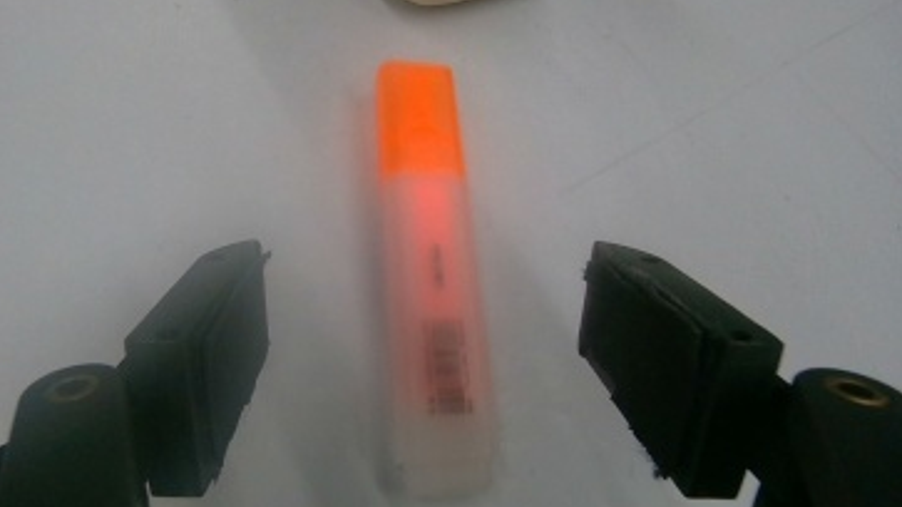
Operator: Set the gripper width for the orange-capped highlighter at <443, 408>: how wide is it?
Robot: 2.2 centimetres or so.
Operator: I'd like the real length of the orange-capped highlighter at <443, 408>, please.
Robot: Looks like 11.9 centimetres.
